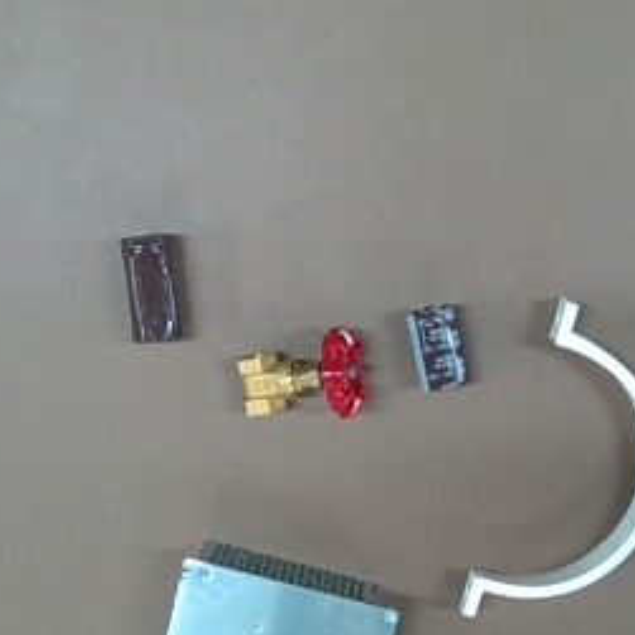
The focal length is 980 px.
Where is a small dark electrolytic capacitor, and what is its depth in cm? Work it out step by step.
Position in the image: (438, 342)
Edge pixels: (431, 308), (444, 390)
Apparent span = √((444 − 431)² + (390 − 308)²) = 83 px
Physical span ≈ 4.8 cm
Distance = focal length × physical span ÷ apparent span = 980 × 4.8 ÷ 83 = 56.7 cm
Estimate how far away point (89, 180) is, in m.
0.576
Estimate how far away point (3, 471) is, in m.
0.603
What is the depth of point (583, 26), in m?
0.561
